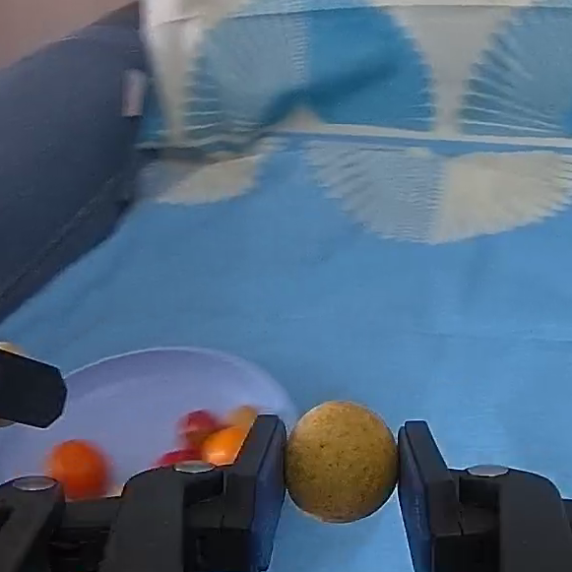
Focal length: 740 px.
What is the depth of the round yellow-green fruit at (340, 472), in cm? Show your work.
Physical size ≈ 2.3 cm
Edges: (340, 401), (340, 522)
Size in pixels = 522 - 401 = 121 px
Distance = focal length * physical size / size in pixels = 740 * 2.3 / 121 = 14.1 cm
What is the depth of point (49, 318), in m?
0.56
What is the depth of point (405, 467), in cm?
12.6
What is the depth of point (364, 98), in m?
0.70
